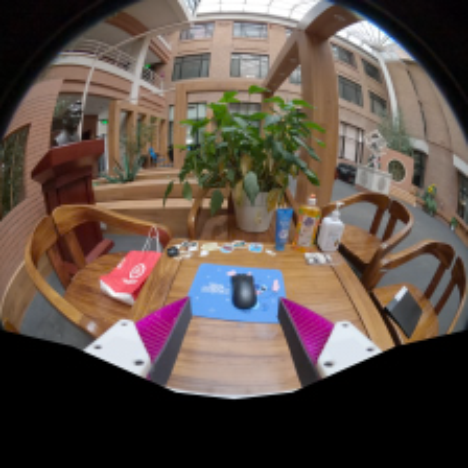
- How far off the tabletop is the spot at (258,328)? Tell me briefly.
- Its height is 0.0 cm.
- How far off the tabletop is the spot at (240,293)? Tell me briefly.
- Its height is 3.6 cm.
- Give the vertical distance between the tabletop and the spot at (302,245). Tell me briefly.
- It's 2.7 cm up.
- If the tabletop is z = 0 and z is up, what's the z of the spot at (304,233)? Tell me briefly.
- Its height is 7.9 cm.
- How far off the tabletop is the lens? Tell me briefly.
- The camera is at 35.9 cm.
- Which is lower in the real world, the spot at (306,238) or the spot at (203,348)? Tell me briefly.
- The spot at (203,348) is lower.
